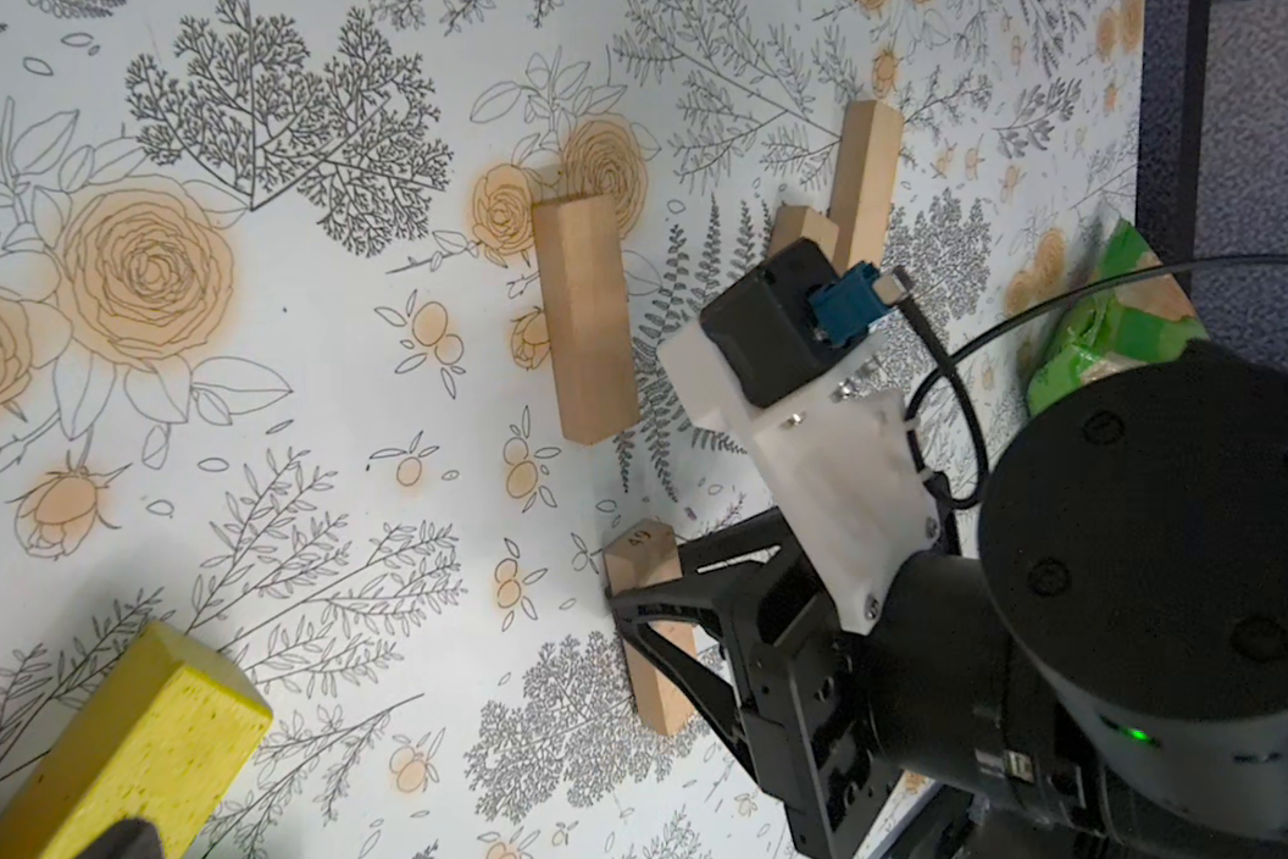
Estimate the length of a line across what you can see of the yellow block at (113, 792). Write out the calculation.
Actual size: about 3.8 cm
Edges: (53, 747), (187, 847)
Size in pixels = sqrt((187 - 53)^2 + (847 - 747)^2) = 167 px
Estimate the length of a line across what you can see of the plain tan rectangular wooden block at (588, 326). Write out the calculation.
Actual size: about 7.4 cm
Edges: (572, 198), (603, 438)
Size in pixels = sqrt((603 - 572)^2 + (438 - 198)^2) = 242 px
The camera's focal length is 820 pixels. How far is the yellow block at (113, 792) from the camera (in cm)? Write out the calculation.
Depth = focal length * actual size / size in pixels = 820 * 3.8 / 167 = 18.7 cm
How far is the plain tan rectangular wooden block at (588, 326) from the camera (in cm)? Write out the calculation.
Depth = focal length * actual size / size in pixels = 820 * 7.4 / 242 = 25.1 cm
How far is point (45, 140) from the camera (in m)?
0.18
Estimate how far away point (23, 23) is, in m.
0.18
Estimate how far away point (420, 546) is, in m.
0.25
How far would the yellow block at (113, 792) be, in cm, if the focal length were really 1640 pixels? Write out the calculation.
Depth = focal length * actual size / size in pixels = 1640 * 3.8 / 167 = 37.3 cm
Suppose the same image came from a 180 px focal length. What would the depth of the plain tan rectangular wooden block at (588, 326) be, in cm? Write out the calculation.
Depth = focal length * actual size / size in pixels = 180 * 7.4 / 242 = 5.5 cm
